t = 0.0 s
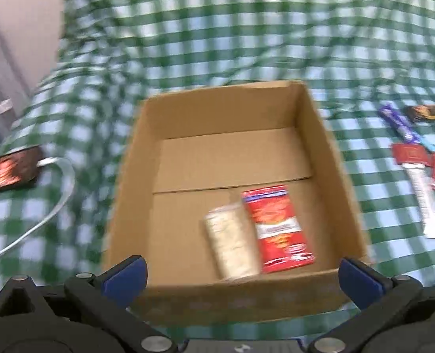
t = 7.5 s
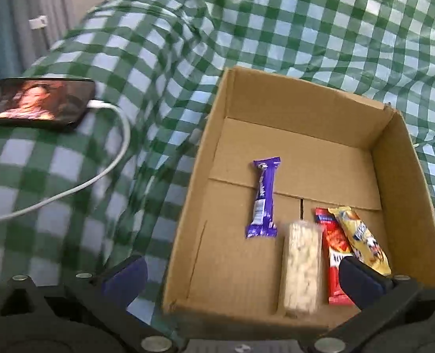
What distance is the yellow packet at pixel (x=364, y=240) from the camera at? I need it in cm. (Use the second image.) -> 32.7 centimeters
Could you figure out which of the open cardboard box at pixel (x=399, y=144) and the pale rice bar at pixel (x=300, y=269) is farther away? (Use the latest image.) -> the open cardboard box
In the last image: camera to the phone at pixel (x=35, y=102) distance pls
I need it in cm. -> 28.0 centimeters
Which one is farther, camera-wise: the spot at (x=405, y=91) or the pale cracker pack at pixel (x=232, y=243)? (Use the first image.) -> the spot at (x=405, y=91)
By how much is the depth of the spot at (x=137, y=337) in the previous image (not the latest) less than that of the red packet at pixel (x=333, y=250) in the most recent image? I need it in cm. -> 27.9 centimeters
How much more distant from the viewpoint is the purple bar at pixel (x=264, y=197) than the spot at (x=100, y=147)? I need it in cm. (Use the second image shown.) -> 5.4 centimeters
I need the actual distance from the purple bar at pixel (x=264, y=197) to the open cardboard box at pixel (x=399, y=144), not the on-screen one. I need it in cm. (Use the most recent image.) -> 22.8 centimeters
